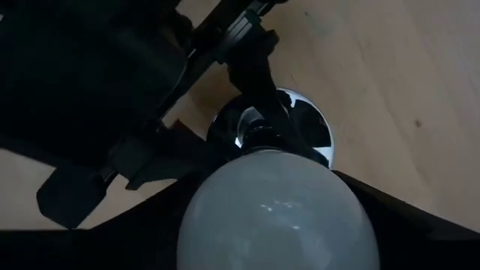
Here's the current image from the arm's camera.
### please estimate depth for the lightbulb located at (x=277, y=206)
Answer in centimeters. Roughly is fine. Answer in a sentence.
The lightbulb located at (x=277, y=206) sits about 6 centimeters away.

